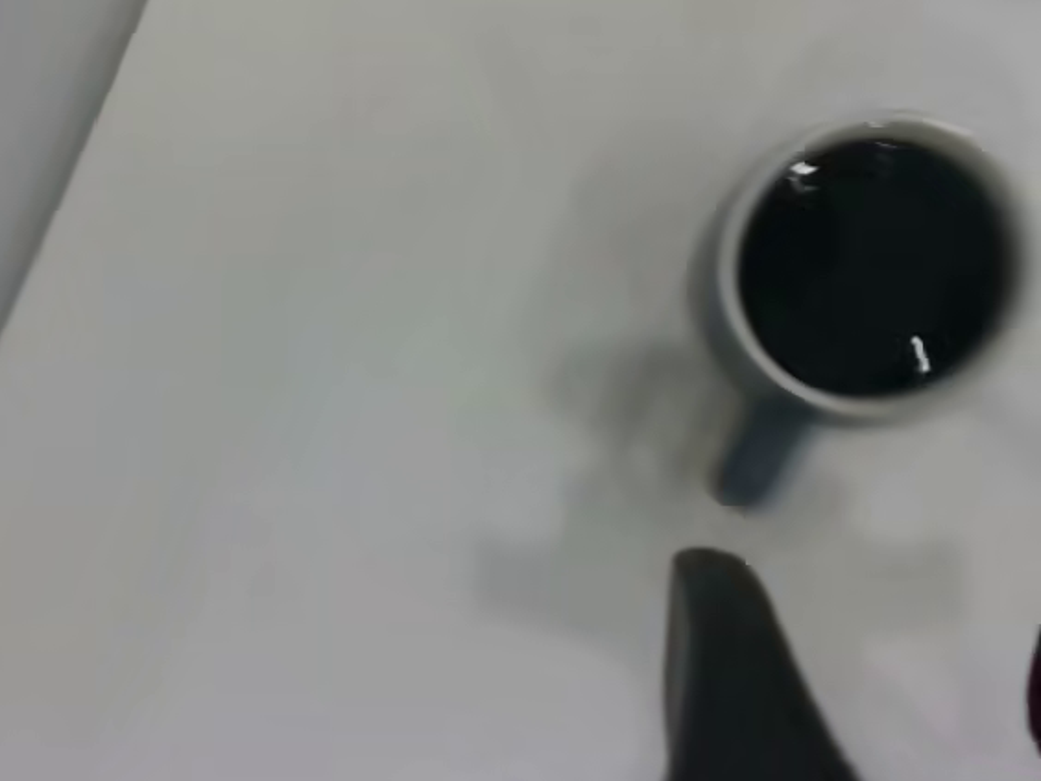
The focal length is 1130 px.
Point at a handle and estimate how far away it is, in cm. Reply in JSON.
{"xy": [776, 423], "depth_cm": 39.4}
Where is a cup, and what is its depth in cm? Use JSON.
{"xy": [813, 344], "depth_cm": 36.3}
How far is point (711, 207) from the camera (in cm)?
40.6
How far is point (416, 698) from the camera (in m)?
0.424
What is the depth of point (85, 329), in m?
0.453
